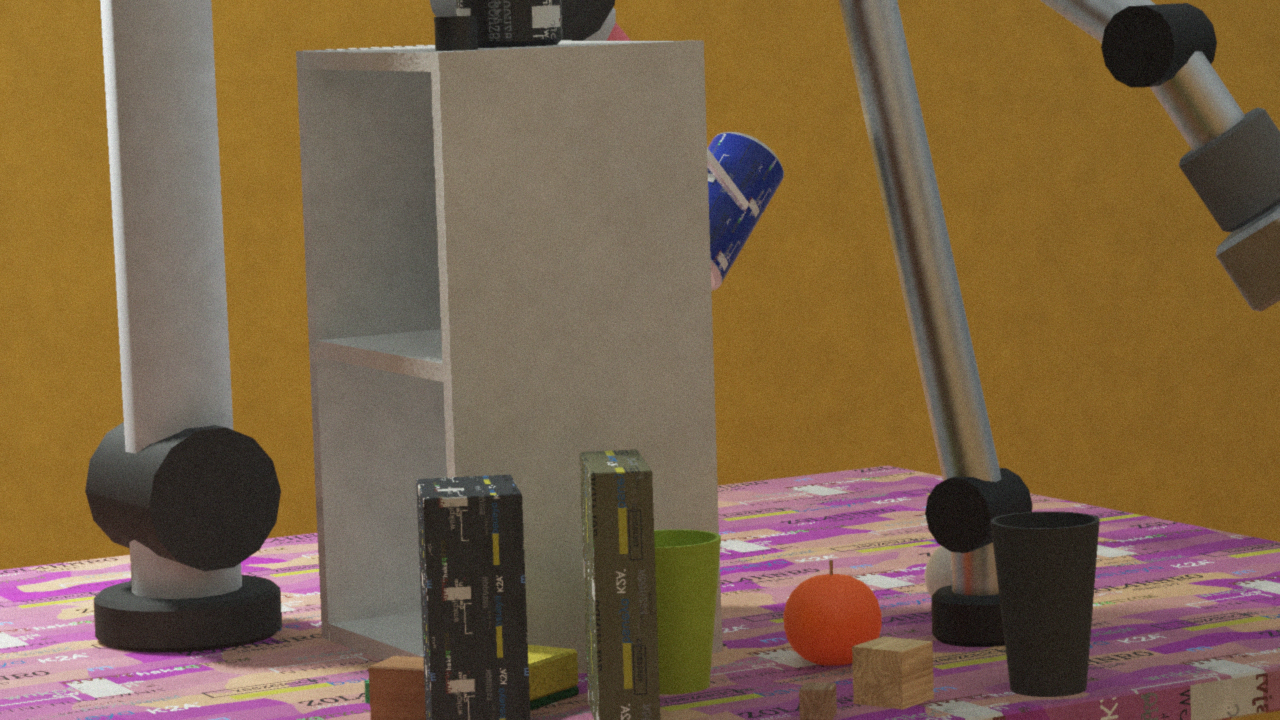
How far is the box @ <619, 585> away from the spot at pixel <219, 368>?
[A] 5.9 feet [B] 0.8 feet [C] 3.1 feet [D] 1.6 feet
[D] 1.6 feet

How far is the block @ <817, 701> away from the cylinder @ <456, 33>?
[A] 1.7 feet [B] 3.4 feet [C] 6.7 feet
[A] 1.7 feet

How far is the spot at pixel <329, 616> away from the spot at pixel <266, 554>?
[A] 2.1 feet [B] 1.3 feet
[B] 1.3 feet

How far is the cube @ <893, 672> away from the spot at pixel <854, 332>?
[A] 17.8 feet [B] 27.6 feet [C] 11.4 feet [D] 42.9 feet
[C] 11.4 feet

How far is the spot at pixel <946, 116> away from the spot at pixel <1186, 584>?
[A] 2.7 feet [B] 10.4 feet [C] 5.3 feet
[B] 10.4 feet

